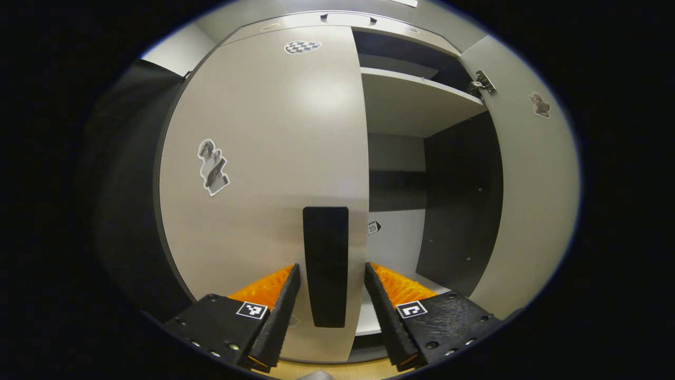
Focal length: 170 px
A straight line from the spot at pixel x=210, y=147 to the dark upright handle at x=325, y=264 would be 17 centimetres long.
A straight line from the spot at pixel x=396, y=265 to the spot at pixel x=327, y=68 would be 52 centimetres long.
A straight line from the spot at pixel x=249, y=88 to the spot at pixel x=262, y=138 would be 8 centimetres long.
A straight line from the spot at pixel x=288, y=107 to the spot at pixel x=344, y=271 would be 18 centimetres long.
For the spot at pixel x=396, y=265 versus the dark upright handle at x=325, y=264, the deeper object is the spot at pixel x=396, y=265.
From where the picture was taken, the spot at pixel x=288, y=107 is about 14 centimetres away.
